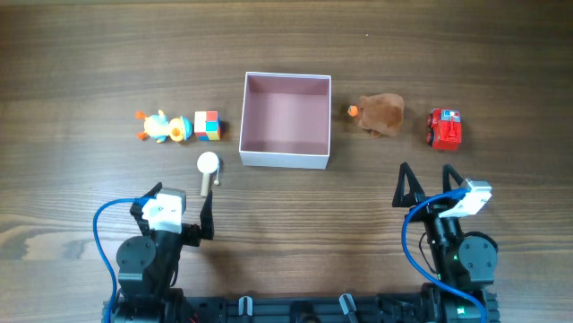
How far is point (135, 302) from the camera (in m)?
0.635
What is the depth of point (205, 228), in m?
0.724
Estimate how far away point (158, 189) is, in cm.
77.4
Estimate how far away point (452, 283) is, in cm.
62.5
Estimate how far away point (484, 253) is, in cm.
59.3
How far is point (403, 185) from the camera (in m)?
0.726
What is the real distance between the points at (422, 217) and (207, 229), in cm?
37.5
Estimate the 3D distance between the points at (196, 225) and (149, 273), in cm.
12.5
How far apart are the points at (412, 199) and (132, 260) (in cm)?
44.4
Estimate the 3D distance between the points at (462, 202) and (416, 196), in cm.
12.3
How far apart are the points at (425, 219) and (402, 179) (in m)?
0.078
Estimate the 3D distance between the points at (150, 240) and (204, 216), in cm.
12.1
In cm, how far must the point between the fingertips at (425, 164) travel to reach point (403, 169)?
5.4
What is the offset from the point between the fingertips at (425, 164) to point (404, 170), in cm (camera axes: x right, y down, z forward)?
-4.7, 0.9, -2.7
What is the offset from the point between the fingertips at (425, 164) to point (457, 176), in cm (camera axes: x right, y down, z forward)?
5.5, 2.1, -0.7
